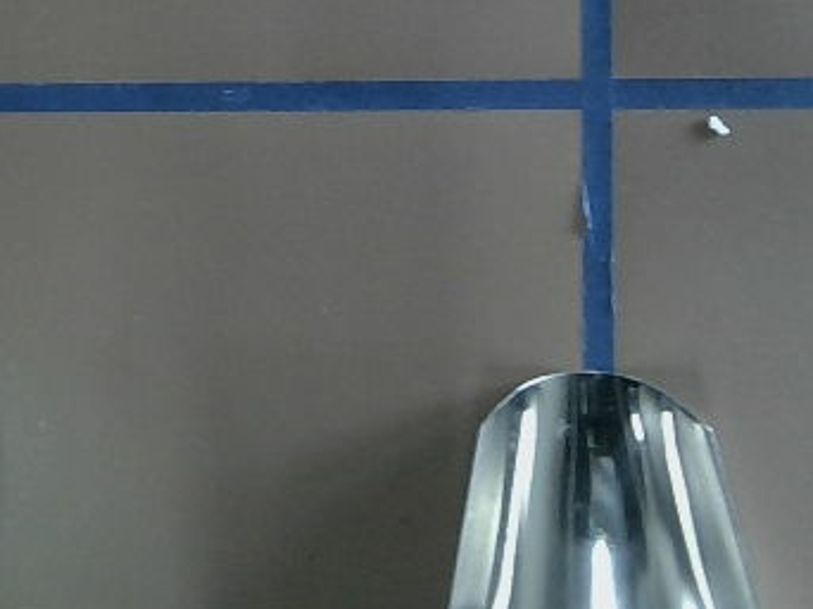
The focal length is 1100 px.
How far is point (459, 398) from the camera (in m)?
0.357
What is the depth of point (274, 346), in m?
0.364
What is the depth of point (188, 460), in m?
0.364
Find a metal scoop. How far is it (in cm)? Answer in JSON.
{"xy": [604, 605], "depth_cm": 32.4}
